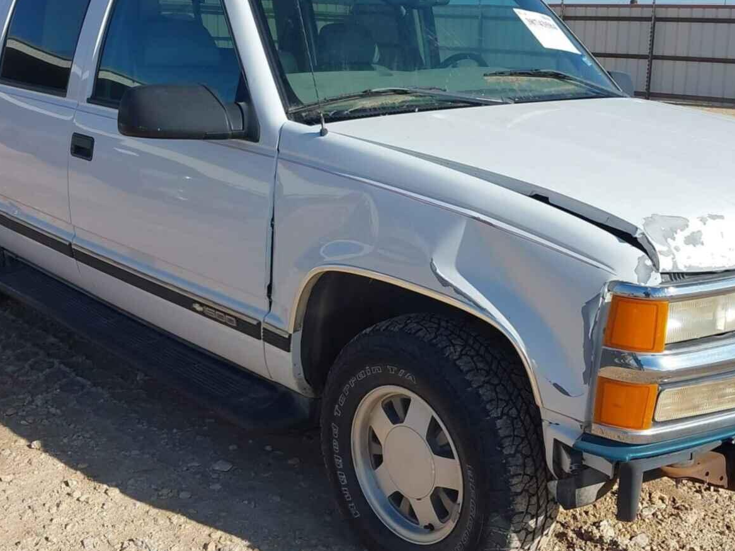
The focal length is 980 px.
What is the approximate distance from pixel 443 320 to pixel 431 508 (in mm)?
630

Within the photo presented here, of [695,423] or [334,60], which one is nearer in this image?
[695,423]

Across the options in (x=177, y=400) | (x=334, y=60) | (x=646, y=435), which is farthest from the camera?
(x=177, y=400)

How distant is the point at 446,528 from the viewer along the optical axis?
9.98 feet

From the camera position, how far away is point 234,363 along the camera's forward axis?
3798 millimetres

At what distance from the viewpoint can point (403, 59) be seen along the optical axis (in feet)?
12.5

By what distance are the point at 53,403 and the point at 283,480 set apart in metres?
1.35

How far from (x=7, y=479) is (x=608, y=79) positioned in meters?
3.11

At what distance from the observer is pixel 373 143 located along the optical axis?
3.11 meters

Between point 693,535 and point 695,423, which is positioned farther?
point 693,535

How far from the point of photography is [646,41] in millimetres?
23921

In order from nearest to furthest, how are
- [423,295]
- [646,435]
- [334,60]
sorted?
[646,435]
[423,295]
[334,60]

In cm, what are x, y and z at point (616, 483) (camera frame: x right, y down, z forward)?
(72, 60, 280)

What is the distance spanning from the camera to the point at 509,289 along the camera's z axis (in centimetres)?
264

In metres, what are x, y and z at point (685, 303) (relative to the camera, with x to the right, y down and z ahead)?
(0.81, 0.07, 2.45)

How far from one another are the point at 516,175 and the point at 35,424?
267 centimetres

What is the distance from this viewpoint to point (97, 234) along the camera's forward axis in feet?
14.1

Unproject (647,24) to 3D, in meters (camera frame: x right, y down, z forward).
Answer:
(6.97, -6.25, 23.78)

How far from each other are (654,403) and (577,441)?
223mm

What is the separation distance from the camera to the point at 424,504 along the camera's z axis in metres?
3.12

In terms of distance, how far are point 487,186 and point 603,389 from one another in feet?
2.16

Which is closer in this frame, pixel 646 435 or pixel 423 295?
pixel 646 435

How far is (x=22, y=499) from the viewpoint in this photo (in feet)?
12.4
